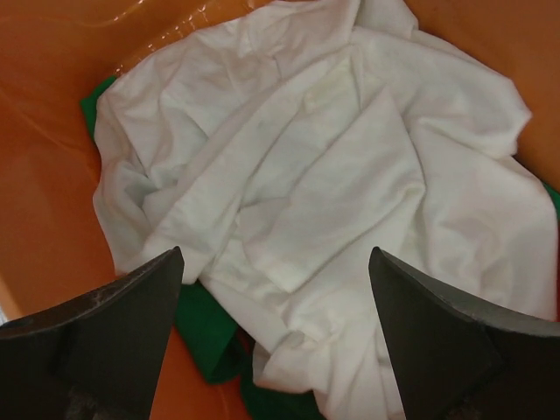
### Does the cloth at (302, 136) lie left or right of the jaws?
The cloth at (302, 136)? right.

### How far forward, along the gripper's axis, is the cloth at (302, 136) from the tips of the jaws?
10.7cm or so.

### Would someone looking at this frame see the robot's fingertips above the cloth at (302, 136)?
No.

